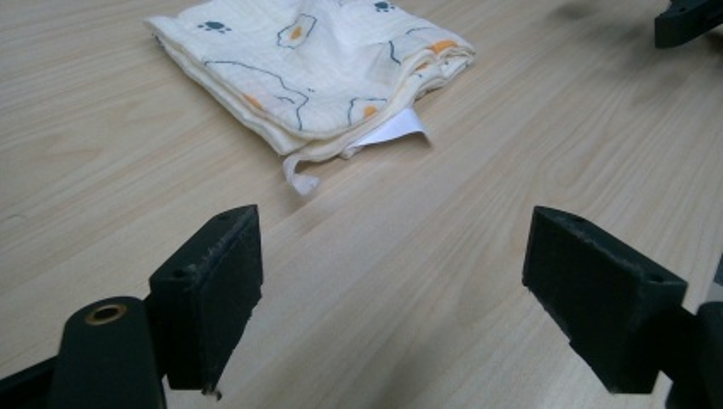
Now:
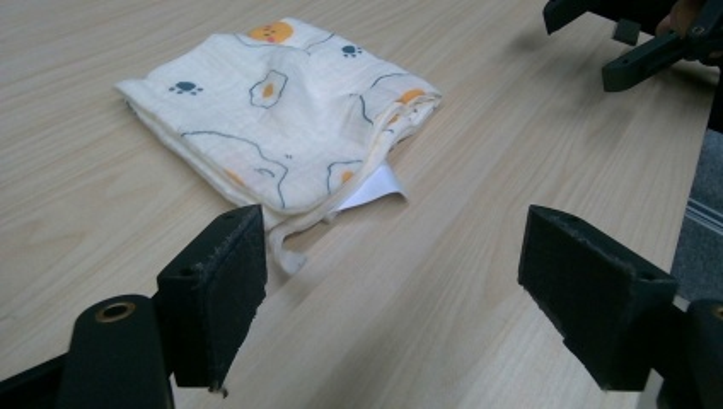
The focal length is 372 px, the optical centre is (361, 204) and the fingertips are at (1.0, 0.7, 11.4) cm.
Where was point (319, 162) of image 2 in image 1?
[342, 97]
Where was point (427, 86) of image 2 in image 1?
[460, 40]
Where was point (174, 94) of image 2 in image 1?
[202, 30]
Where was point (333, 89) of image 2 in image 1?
[362, 38]
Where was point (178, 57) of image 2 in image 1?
[210, 1]
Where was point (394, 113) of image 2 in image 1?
[424, 59]
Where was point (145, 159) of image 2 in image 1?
[169, 90]
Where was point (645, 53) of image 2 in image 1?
[705, 0]
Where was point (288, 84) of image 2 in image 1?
[317, 25]
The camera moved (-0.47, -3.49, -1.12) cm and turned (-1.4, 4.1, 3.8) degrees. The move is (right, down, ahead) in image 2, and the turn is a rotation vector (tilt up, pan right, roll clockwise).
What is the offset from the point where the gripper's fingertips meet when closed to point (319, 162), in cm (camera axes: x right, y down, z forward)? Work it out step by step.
In image 1: (342, 97)
Lens distortion: small
Without the rotation = (342, 97) rotated by (1.4, -4.1, -3.8) degrees = (307, 89)
Parallax in y = 89 - 162 = -73 px
Pixels from centre = 89 - 204 = -115 px
Depth = (focal length * move down - pixels from centre * move ahead) / parallax = (372 * (-3.49) - (-115) * (-1.12)) / (-73) = (-1298.28 - 128.8) / (-73) = -1427.08 / (-73) = 19.5 cm
Right of the camera = (x - centre x) * depth / focal length = (319 - 361) * 19.5 / 372 = -2.2 cm
Down from the camera = (y - centre y) * depth / focal length = (162 - 204) * 19.5 / 372 = -2.2 cm
From the fingertips = (right, down, depth) - fingertips = (-2.2, -2.2, 19.5) - (1.0, 0.7, 11.4) = (-3.2, -2.9, 8.1) cm
Would the fingertips close on that exact spot? no
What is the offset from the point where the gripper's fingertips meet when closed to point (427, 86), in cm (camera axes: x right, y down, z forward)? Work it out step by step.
In image 1: (460, 40)
Lens distortion: small
Without the rotation = (460, 40) rotated by (1.4, -4.1, -3.8) degrees = (422, 26)
Parallax in y = 26 - 86 = -60 px
Pixels from centre = 26 - 204 = -178 px
Depth = (focal length * move down - pixels from centre * move ahead) / parallax = (372 * (-3.49) - (-178) * (-1.12)) / (-60) = (-1298.28 - 199.36) / (-60) = -1497.64 / (-60) = 25.0 cm
Right of the camera = (x - centre x) * depth / focal length = (427 - 361) * 25.0 / 372 = 4.4 cm
Down from the camera = (y - centre y) * depth / focal length = (86 - 204) * 25.0 / 372 = -7.9 cm
From the fingertips = (right, down, depth) - fingertips = (4.4, -7.9, 25.0) - (1.0, 0.7, 11.4) = (3.4, -8.6, 13.6) cm
Would the fingertips close on that exact spot? no
